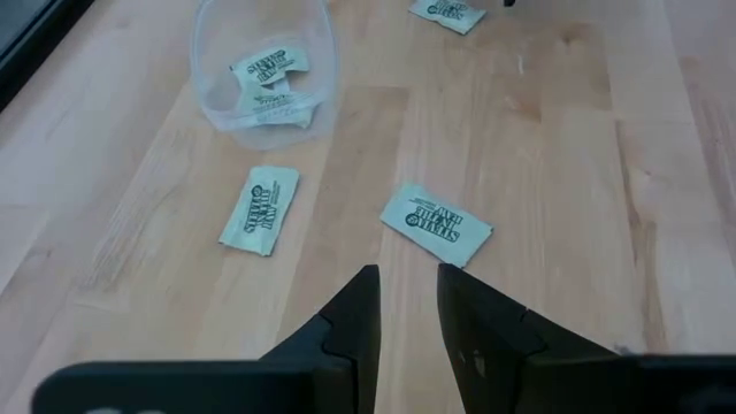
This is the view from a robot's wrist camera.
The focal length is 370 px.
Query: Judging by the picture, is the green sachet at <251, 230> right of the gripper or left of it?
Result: Left.
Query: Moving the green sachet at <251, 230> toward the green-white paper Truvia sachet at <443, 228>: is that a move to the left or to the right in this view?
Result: Right.
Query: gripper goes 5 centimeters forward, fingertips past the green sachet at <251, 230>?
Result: No.
